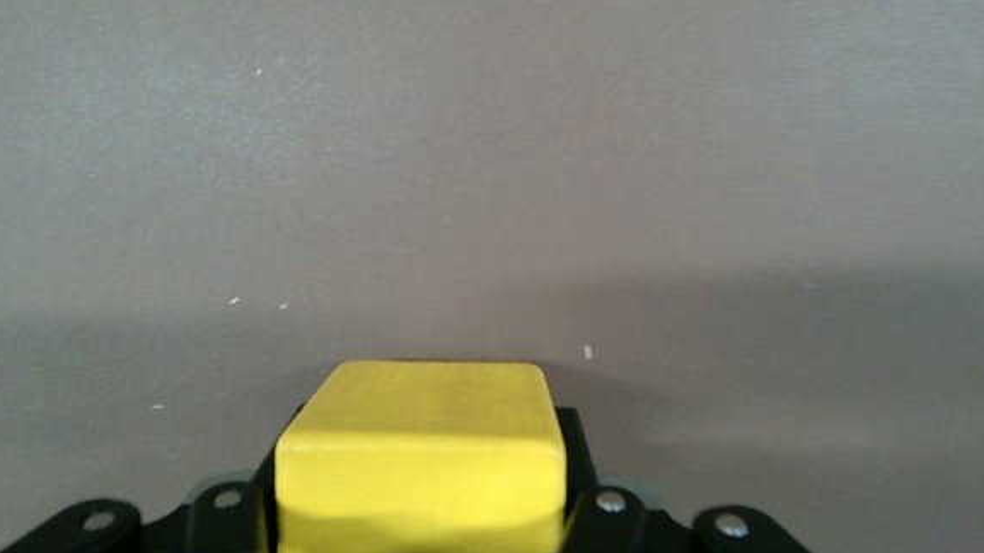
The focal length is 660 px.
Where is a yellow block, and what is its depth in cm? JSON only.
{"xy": [422, 466], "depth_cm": 11.1}
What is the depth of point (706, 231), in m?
0.158
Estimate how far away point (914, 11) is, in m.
0.153
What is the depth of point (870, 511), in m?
0.154
